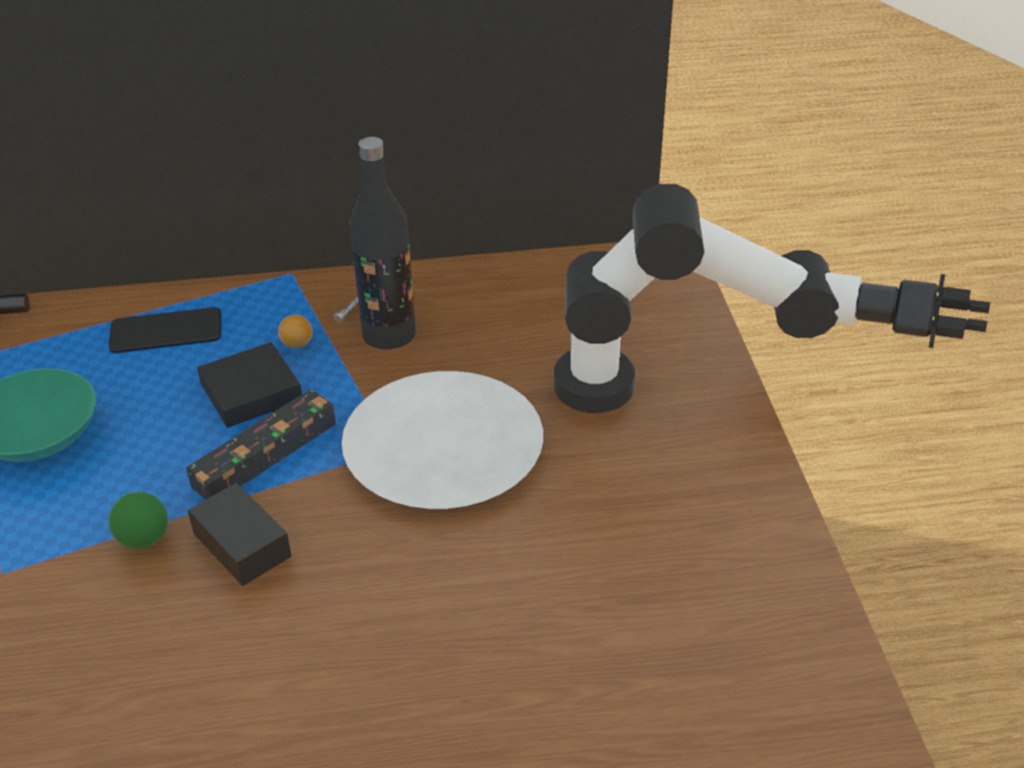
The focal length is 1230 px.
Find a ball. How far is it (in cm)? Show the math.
Position in the image: (138, 520)
Edge pixels: (108, 520), (167, 520)
Apparent span = 167 - 108 = 59 px
Physical span ≈ 6.4 cm
Distance = focal length × physical span / apparent span = 1230 × 6.4 / 59 = 133.4 cm
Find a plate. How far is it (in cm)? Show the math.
Position in the image: (442, 439)
Edge pixels: (342, 439), (542, 439)
Apparent span = 542 - 342 = 200 px
Physical span ≈ 25.0 cm
Distance = focal length × physical span / apparent span = 1230 × 25.0 / 200 = 153.8 cm
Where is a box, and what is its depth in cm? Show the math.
Position in the image: (249, 384)
Edge pixels: (209, 398), (290, 369)
Apparent span = √((290 - 209)² + (398 - 369)²) = 86 px
Physical span ≈ 11.1 cm
Distance = focal length × physical span / apparent span = 1230 × 11.1 / 86 = 158.8 cm
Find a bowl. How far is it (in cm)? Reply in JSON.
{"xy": [42, 412], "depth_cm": 161.0}
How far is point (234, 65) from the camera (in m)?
1.931
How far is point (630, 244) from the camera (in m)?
1.475
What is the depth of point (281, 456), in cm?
154.0
